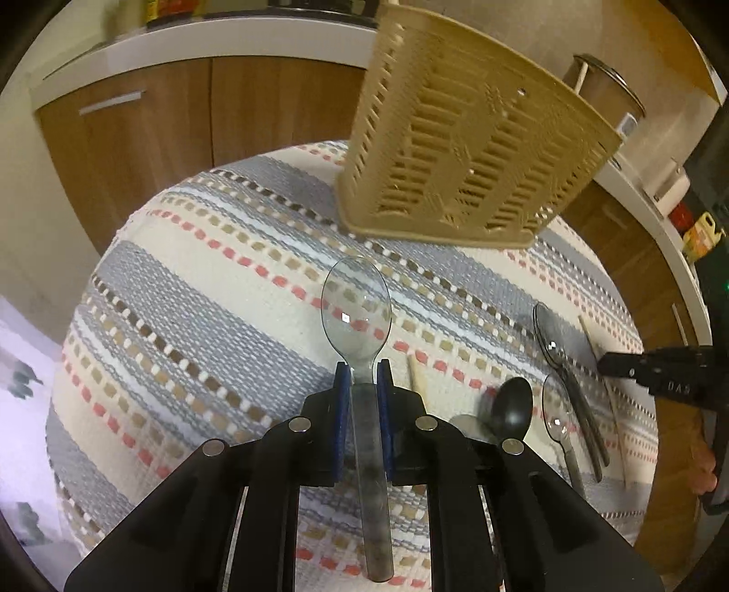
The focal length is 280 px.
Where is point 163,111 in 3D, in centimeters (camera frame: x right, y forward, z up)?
(-28.1, 24.6, 26.6)

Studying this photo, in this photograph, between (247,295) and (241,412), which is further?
(247,295)

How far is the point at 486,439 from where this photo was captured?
0.456 feet

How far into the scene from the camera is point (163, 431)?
3.98 inches

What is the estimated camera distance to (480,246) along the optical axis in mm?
209

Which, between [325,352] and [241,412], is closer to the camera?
[241,412]

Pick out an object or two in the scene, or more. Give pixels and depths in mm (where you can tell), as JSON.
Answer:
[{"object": "clear plastic spoon", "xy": [356, 310]}, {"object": "slotted beige basket", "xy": [460, 150], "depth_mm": 130}]

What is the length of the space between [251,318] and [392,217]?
0.107 metres

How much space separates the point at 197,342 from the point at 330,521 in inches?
4.42

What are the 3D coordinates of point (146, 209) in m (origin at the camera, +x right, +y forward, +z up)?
(-0.173, 0.164, 0.073)

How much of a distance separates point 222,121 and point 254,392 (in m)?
0.364

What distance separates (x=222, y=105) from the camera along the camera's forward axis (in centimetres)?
26.8

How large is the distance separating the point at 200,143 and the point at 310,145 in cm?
22.6

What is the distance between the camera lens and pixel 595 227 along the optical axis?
18.64 inches

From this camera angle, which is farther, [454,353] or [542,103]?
[454,353]

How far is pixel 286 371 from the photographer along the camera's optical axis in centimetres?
13.4

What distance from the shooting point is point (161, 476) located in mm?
90

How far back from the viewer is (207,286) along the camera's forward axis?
0.470 feet
